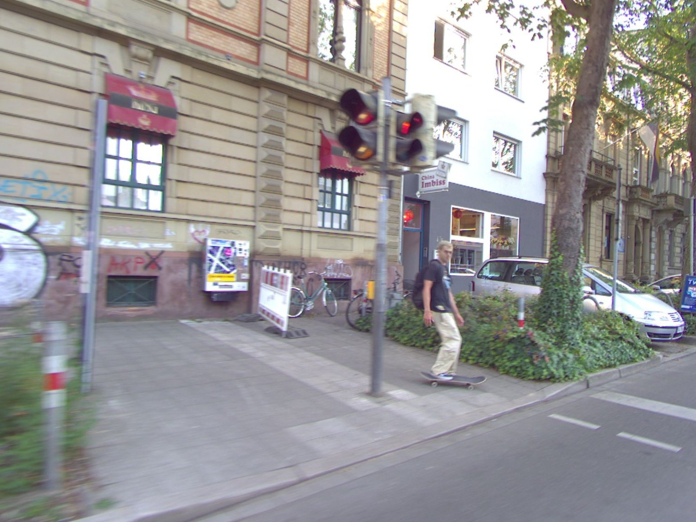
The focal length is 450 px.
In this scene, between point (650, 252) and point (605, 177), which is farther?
point (650, 252)

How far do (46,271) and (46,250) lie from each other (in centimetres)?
34

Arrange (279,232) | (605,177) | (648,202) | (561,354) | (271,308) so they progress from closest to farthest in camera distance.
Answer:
(561,354) < (271,308) < (279,232) < (605,177) < (648,202)

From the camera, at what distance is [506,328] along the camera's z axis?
6.46 m

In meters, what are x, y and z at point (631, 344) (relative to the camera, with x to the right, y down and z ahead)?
(4.83, 1.36, 7.65)

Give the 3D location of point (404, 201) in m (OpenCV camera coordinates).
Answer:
(1.92, -1.93, 15.27)

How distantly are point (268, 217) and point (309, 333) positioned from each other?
10.7ft

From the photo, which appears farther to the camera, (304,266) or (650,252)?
(650,252)

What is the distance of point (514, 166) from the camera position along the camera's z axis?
17.2 meters

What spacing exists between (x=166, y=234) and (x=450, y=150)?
6.12m

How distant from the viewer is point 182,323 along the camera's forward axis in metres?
8.24

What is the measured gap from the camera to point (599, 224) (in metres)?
21.9

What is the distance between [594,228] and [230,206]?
18.7 meters

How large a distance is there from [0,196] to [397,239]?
9.07 metres

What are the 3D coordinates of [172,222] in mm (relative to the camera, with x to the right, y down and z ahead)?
(-3460, -725, 8939)

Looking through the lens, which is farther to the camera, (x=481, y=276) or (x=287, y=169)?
(x=481, y=276)

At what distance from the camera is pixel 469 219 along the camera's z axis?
18.2m

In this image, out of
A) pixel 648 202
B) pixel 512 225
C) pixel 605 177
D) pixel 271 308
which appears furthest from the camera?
pixel 648 202

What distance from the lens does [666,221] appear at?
26.8 meters

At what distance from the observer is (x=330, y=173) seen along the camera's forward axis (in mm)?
11567

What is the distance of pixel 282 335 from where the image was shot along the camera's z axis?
7.76 metres

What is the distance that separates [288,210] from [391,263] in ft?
11.4

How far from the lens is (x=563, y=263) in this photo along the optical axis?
6955 mm
